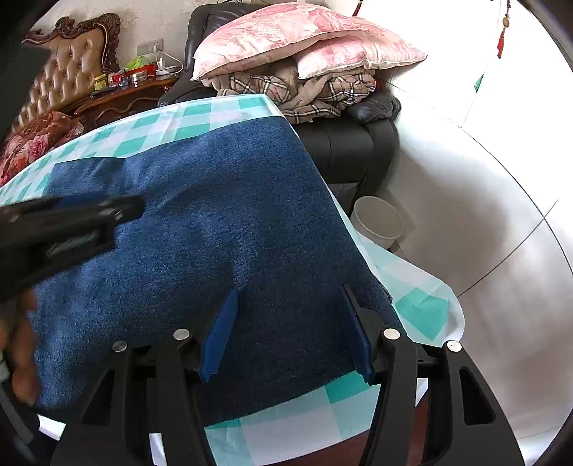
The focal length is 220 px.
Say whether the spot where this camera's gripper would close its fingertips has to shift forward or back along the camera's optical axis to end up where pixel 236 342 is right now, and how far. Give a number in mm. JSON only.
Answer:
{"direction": "back", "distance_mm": 28}

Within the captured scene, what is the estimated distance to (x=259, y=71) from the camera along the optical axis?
571 millimetres

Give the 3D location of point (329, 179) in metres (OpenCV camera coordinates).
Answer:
(0.150, -0.209, 0.770)

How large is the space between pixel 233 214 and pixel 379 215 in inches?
33.91

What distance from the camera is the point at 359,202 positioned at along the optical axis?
2.825ft

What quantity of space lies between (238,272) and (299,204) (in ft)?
0.196

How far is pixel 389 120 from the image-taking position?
2.430ft

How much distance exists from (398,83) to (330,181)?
54.6 centimetres

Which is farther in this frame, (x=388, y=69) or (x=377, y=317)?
(x=388, y=69)

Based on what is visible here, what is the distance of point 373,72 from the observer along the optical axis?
0.664 meters

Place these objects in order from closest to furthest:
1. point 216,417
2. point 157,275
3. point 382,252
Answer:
point 216,417
point 157,275
point 382,252

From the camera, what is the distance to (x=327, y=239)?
133 mm

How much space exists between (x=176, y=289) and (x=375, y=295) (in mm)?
114

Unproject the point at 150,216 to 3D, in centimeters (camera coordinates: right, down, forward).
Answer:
(-10.5, -1.5, 14.4)

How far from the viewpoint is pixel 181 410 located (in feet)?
0.131

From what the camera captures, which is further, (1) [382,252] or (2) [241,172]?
(1) [382,252]

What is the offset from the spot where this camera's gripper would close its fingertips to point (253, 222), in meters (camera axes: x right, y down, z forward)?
(-0.024, -0.046, 0.010)

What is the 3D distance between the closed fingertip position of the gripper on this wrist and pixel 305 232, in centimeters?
4.1

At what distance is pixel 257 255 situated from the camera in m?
0.128

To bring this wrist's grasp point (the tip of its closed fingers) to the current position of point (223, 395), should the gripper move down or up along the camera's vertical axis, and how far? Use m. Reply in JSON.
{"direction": "down", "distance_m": 0.042}

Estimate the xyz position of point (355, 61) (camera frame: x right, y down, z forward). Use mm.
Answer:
(224, -580, 533)

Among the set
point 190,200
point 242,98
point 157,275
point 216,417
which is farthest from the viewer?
point 242,98

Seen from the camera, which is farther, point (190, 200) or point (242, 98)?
point (242, 98)

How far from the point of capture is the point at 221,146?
0.172 metres

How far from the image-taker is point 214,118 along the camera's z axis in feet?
1.066

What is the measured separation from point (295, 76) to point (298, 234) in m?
0.685

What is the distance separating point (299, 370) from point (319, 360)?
0.011m
